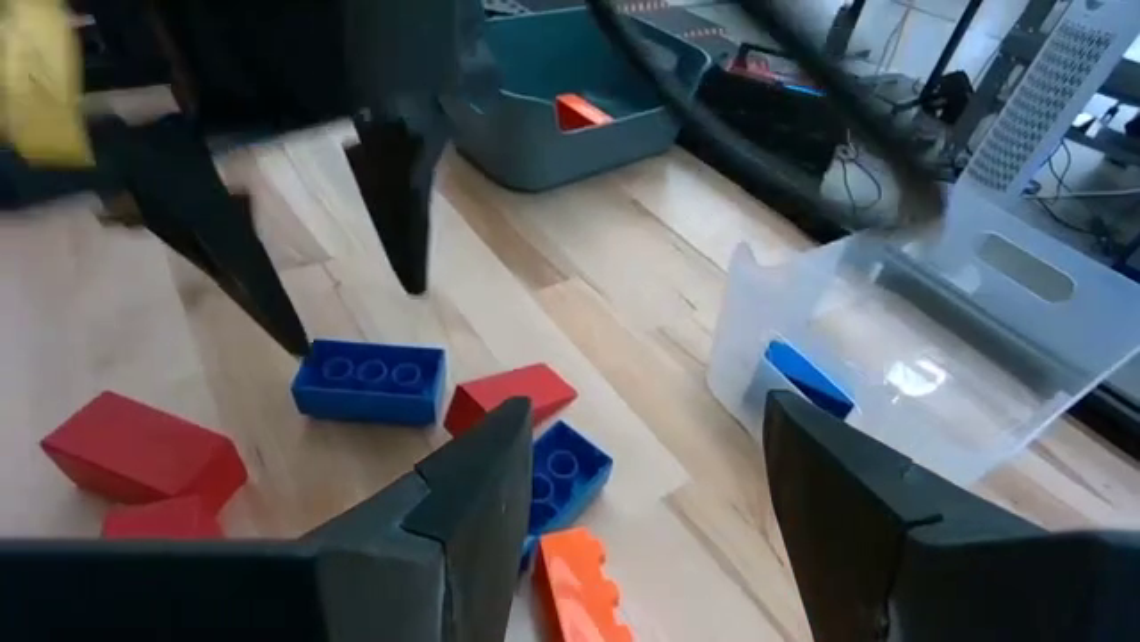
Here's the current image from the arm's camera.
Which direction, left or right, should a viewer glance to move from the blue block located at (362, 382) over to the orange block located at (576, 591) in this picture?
Right.
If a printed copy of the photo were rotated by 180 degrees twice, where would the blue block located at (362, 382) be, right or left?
Left.
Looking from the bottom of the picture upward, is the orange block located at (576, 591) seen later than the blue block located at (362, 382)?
No.
